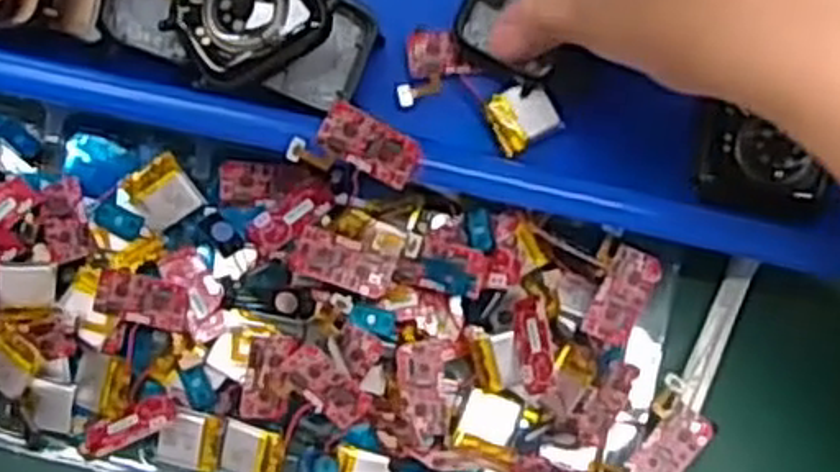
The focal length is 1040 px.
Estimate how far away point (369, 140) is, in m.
0.295
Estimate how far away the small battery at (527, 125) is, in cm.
32.4
